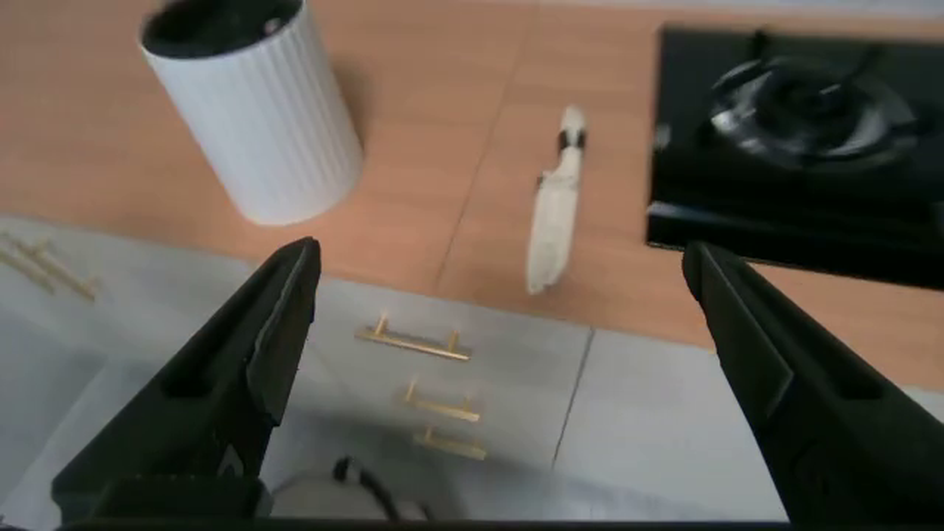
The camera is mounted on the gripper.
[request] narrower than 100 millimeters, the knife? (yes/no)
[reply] Yes.
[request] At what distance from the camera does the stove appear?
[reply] 525 millimeters.
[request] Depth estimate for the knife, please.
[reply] 485 millimeters.
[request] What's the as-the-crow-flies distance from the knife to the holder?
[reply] 291 millimeters.
